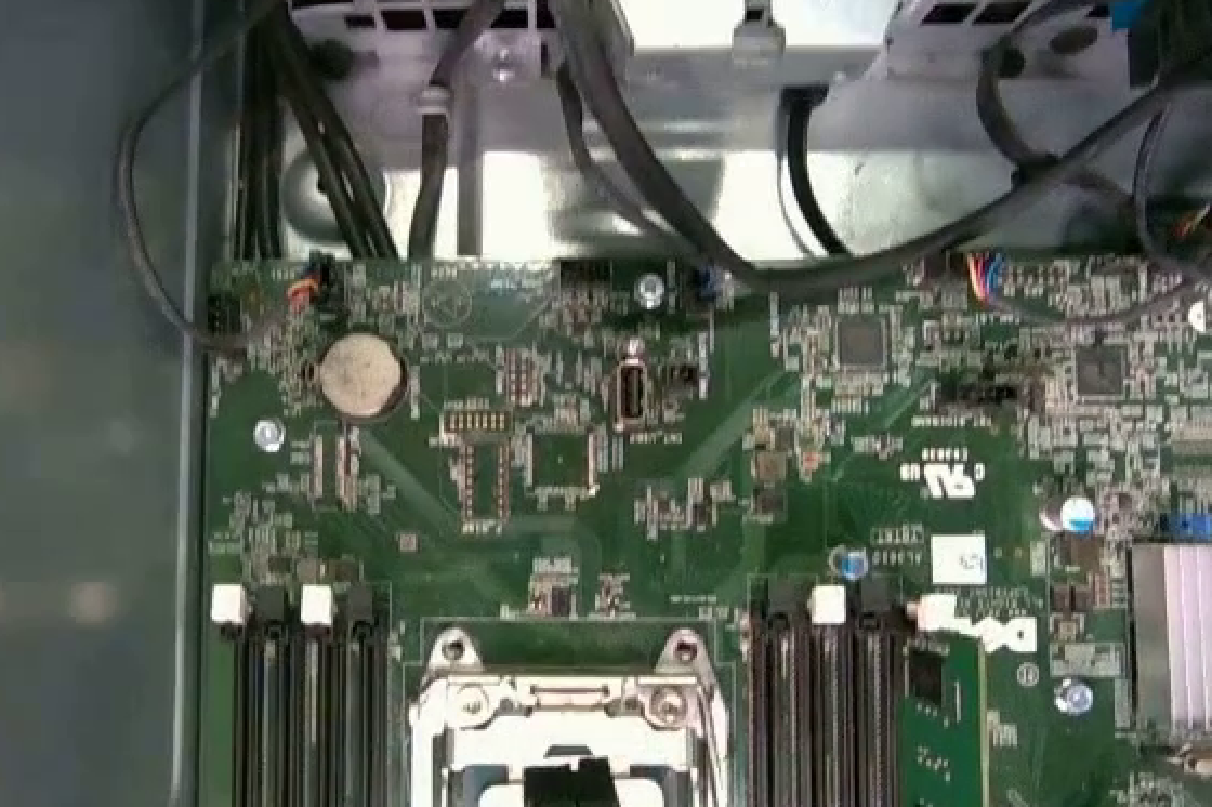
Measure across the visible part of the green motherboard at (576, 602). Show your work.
Physical size ≈ 21.8 cm
Edges: (211, 597), (1133, 612)
Size in pixels = √((1133 - 211)² + (612 - 597)²) = 922 px
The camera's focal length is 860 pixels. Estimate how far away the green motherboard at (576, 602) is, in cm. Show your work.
Distance from the camera = focal length · physical size / size in pixels = 860 · 21.8 / 922 = 20.3 cm
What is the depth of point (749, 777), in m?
0.203
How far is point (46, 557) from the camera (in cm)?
15.2
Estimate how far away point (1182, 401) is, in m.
0.208
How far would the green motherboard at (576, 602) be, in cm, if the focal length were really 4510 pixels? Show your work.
Distance from the camera = focal length · physical size / size in pixels = 4510 · 21.8 / 922 = 106.6 cm
